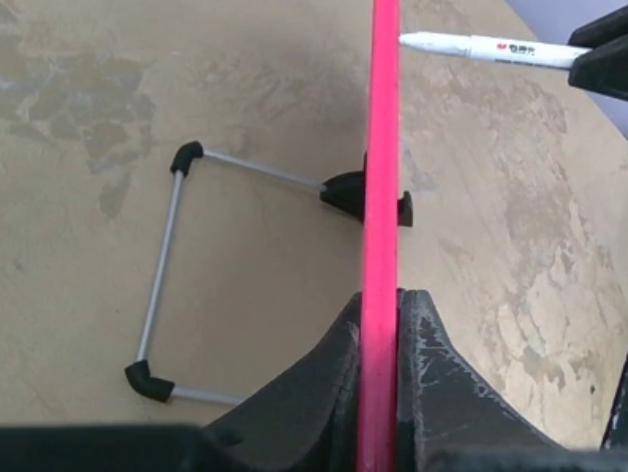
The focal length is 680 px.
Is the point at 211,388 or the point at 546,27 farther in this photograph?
the point at 546,27

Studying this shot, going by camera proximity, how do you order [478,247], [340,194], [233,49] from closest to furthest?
[340,194], [233,49], [478,247]

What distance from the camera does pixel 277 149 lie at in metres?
0.479

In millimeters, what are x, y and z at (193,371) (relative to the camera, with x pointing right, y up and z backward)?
(-61, -70, -377)

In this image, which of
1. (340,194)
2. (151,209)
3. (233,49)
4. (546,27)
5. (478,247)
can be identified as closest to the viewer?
(151,209)

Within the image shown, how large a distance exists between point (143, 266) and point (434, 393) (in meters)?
0.320

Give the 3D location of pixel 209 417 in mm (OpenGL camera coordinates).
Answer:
(-52, -93, -371)

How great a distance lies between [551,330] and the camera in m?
0.546

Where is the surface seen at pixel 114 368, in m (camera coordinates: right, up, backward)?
(-0.095, -0.064, -0.359)

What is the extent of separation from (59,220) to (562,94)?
574 mm

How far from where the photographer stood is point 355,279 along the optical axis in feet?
1.514

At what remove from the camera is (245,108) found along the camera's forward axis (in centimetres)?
48.1

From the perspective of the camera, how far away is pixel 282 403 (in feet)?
0.292

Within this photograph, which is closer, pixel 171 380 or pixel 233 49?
pixel 171 380

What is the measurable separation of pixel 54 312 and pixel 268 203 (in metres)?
0.147

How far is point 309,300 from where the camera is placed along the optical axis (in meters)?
0.435

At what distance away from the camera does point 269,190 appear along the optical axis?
459mm

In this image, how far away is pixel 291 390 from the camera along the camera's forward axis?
9.3cm

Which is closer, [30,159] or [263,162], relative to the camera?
[30,159]

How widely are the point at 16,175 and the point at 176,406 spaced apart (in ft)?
0.475

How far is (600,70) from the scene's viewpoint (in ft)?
0.801

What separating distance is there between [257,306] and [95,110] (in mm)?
148

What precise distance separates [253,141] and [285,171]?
29mm
